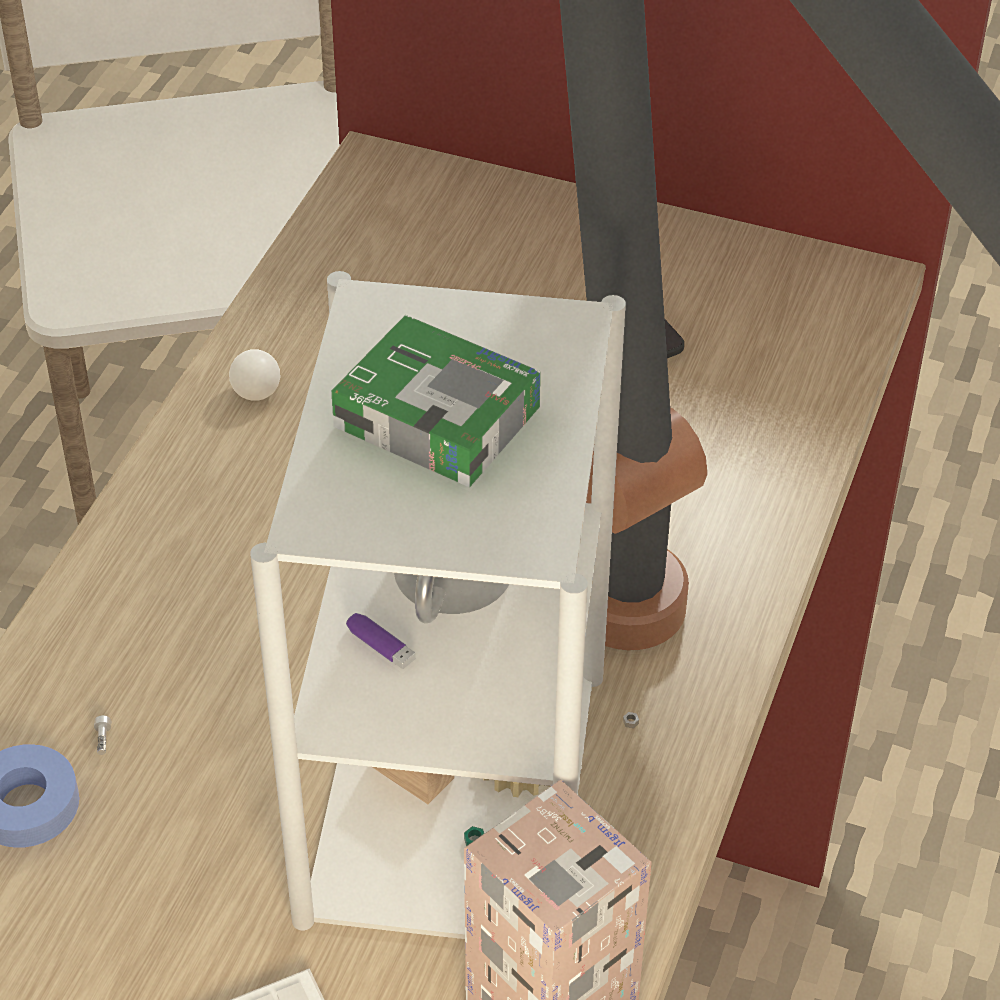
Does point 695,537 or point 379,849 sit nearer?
point 379,849

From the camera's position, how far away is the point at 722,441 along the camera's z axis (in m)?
1.707

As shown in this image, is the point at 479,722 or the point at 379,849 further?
the point at 379,849

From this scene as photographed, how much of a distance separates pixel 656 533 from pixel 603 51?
367 millimetres

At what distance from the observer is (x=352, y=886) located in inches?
55.82

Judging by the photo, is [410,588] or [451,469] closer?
[451,469]

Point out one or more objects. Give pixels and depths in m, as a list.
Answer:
- plug (380, 640): 1.325 m

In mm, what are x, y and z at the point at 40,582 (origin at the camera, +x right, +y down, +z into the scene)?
(-333, 60, 1604)

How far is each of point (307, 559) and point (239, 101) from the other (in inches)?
67.63

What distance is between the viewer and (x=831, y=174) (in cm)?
182.5

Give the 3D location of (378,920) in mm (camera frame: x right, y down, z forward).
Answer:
(-77, 266, 1400)

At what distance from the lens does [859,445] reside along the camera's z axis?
5.601 feet

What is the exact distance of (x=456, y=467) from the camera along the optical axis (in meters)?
1.184

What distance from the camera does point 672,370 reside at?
1.763 m

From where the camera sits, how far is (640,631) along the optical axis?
1.543m

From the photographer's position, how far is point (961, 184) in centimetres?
105.6

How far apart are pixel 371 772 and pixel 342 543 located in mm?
357

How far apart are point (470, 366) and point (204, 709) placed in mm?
422
